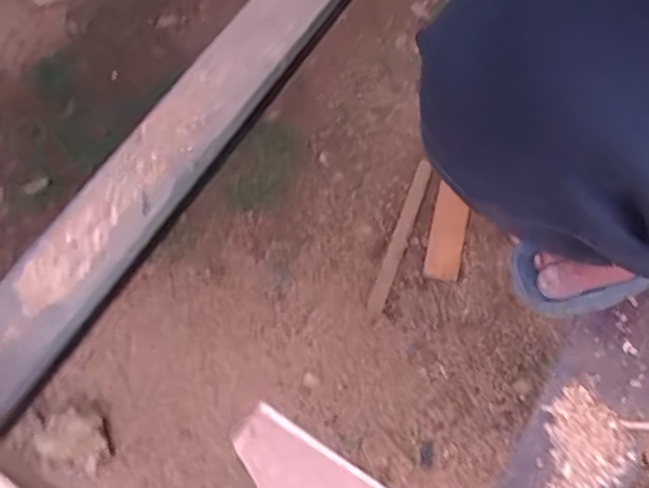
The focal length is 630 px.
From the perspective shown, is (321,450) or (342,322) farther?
(342,322)

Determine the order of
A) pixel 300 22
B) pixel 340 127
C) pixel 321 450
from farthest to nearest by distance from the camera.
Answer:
pixel 340 127
pixel 300 22
pixel 321 450

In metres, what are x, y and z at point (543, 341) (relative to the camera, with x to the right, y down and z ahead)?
(0.471, 0.210, 1.306)

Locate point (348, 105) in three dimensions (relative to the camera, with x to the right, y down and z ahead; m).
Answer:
(0.067, -0.356, 1.616)

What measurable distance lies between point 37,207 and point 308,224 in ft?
2.11

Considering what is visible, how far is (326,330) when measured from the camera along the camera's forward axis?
1.38m

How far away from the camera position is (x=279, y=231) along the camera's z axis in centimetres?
150.2

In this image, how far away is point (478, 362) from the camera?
131.3cm

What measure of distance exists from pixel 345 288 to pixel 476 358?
326 mm

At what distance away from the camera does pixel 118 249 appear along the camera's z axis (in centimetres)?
64.8

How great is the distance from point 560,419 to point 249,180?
1.15m

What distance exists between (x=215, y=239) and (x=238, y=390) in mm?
367

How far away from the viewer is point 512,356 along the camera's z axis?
4.283 feet

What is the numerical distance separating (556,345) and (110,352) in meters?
0.95

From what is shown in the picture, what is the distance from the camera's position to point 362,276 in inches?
55.87

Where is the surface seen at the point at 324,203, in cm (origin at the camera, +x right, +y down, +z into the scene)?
(0.4, -9.7, 151.3)

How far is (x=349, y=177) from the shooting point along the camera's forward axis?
1544 mm

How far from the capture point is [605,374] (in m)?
0.52

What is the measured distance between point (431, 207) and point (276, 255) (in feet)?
1.25

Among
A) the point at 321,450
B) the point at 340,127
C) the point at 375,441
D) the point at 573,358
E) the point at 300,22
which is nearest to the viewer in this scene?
the point at 321,450

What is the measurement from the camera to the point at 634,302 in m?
0.54

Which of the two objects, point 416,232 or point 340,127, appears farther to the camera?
point 340,127
